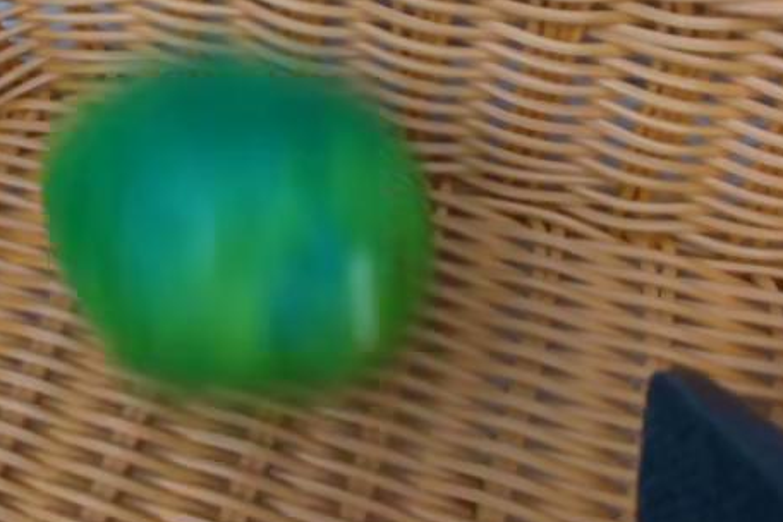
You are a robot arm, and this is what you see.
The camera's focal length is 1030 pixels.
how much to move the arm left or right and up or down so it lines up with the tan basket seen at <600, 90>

0.060 m right / 0.011 m up

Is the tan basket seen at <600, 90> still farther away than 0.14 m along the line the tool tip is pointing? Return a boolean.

False

